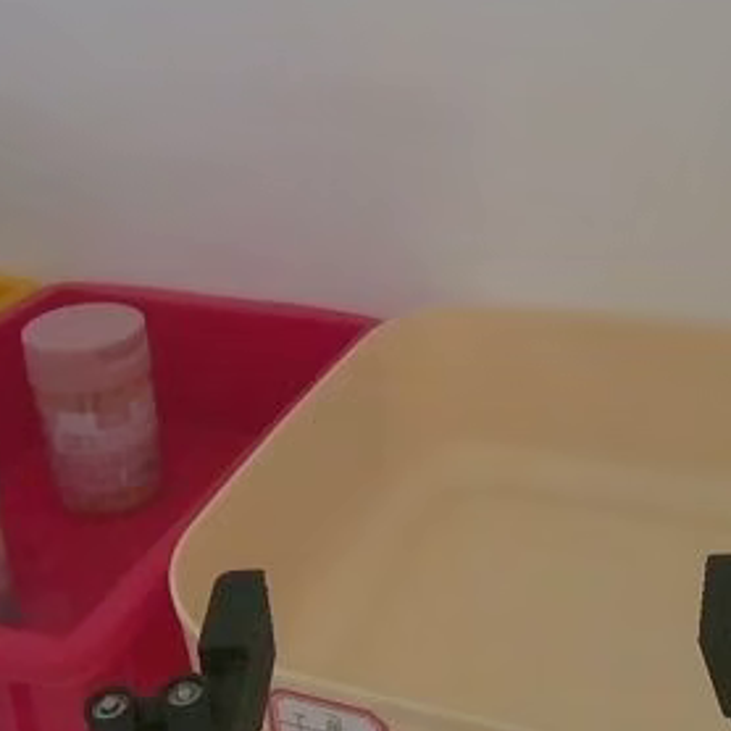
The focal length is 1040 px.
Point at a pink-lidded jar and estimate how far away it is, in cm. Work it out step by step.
Pixel: (88, 348)
Edge pixels: (80, 307), (109, 510)
Span in the image = √((109 − 80)² + (510 − 307)²) = 205 px
Physical span ≈ 8.7 cm
Distance from the camera = focal length × physical span ÷ span in the image = 1040 × 8.7 ÷ 205 = 44.1 cm
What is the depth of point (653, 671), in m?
0.363
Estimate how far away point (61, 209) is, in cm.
51.8
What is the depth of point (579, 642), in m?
0.378
